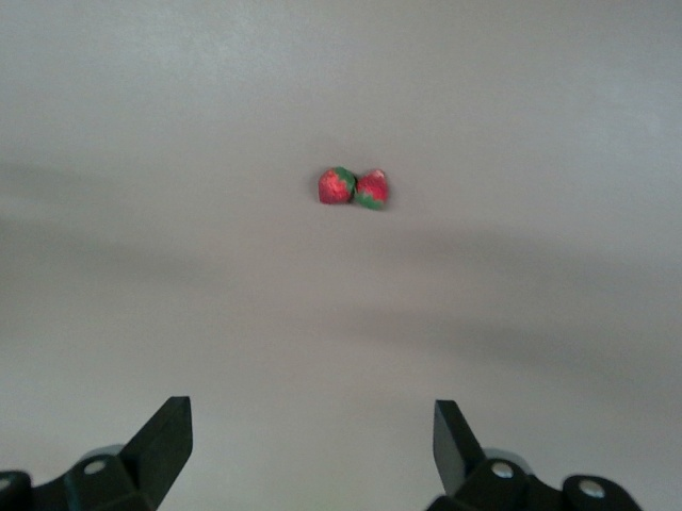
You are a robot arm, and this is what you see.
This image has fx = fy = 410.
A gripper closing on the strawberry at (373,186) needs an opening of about 2.8 cm.
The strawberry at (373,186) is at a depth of 36.8 cm.
